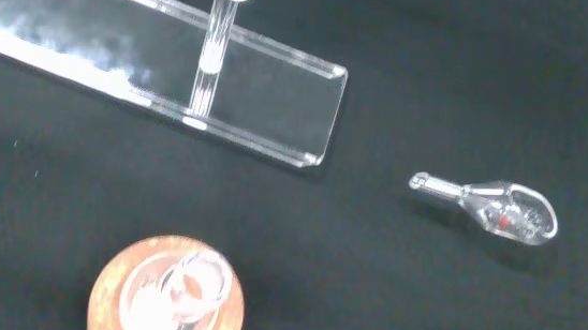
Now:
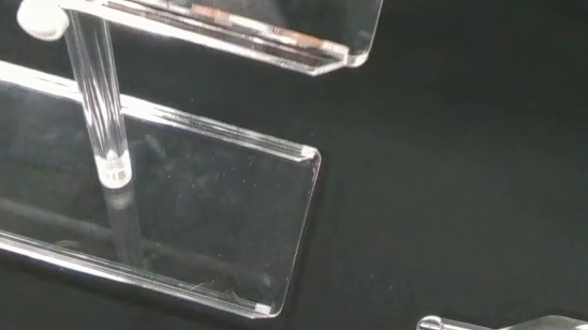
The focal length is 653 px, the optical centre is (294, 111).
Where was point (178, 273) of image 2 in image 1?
[251, 131]
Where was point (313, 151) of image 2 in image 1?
[342, 70]
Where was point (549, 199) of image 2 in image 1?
[499, 123]
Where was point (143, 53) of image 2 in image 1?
out of view
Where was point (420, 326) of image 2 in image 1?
[412, 178]
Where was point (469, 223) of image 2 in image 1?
[445, 130]
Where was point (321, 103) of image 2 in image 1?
[346, 44]
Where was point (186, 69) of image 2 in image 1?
[251, 9]
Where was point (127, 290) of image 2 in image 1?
[215, 139]
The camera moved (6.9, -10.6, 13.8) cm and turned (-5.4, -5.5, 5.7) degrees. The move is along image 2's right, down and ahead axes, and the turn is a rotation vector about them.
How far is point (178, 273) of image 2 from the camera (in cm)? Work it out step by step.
In image 1: (251, 131)
Lens distortion: small
With the camera's turn undone = (251, 131) rotated by (5.4, 5.5, -5.7) degrees = (313, 71)
Disparity in y = 71 − 273 = -202 px
Pixels from centre = 71 − 111 = -40 px
Depth = (focal length × move down − pixels from centre × move ahead) / disparity = (653 × (-10.6) − (-40) × 13.8) / (-202) = (-6921.8 − (-552)) / (-202) = -6369.8 / (-202) = 31.5 cm
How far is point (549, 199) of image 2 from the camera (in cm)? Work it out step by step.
In image 1: (499, 123)
Lens distortion: small
With the camera's turn undone = (499, 123) rotated by (5.4, 5.5, -5.7) degrees = (568, 36)
Disparity in y = 36 − 199 = -163 px
Pixels from centre = 36 − 111 = -75 px
Depth = (focal length × move down − pixels from centre × move ahead) / disparity = (653 × (-10.6) − (-75) × 13.8) / (-163) = (-6921.8 − (-1035)) / (-163) = -5886.8 / (-163) = 36.1 cm
